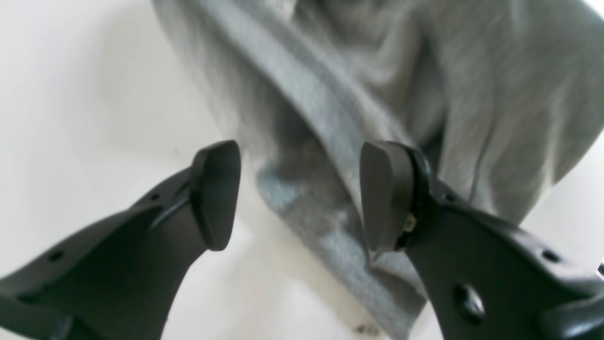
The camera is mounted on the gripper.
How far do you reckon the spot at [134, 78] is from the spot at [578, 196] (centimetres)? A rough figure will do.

about 31 centimetres

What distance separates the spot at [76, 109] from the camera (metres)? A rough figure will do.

about 0.15 metres

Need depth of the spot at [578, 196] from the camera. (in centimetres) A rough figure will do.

about 18 centimetres

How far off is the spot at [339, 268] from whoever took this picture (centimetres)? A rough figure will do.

about 14 centimetres

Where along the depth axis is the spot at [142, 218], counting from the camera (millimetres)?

about 64 millimetres

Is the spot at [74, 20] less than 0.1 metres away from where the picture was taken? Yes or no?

no

